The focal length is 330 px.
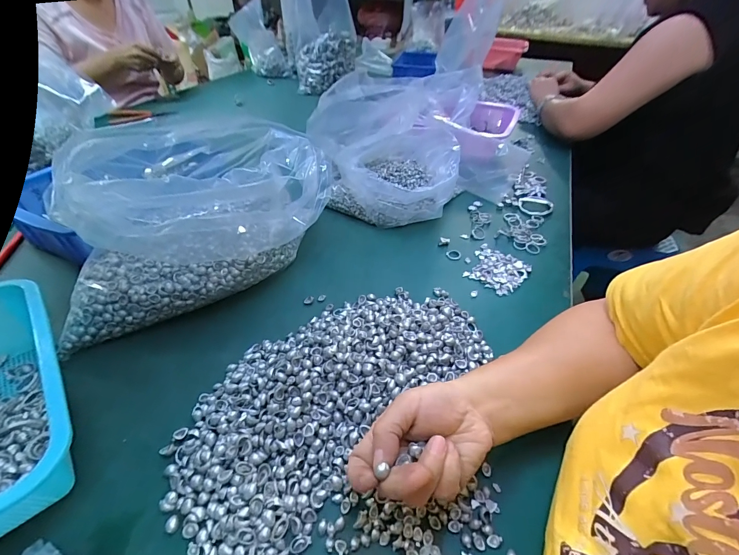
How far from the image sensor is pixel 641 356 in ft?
0.89

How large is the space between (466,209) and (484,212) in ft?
0.10

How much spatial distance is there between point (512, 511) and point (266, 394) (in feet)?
0.78

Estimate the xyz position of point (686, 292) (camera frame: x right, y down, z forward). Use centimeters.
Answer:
(21.9, 1.0, 23.0)

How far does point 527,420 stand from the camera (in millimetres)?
276

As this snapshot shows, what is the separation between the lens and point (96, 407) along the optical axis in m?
0.33

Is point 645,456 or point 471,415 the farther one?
point 471,415

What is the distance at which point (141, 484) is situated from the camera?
0.945 feet

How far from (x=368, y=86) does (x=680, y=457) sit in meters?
0.64

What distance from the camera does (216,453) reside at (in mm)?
289

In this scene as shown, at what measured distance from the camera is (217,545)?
0.829 ft

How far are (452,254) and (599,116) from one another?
0.49m

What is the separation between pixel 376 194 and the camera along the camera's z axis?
52.8 cm

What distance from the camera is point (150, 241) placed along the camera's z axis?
1.127ft

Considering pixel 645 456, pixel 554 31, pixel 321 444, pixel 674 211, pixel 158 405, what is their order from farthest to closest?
1. pixel 554 31
2. pixel 674 211
3. pixel 158 405
4. pixel 321 444
5. pixel 645 456

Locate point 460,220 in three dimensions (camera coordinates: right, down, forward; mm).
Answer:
(156, -97, 571)

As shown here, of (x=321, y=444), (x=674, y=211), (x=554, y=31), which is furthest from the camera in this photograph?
(x=554, y=31)

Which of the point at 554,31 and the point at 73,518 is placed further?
the point at 554,31

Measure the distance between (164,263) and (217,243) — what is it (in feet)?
0.21

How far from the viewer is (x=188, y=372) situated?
364 millimetres

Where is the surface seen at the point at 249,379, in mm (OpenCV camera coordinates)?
(-125, 106, 347)

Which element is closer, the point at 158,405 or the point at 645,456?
the point at 645,456

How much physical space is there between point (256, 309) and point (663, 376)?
0.41 metres
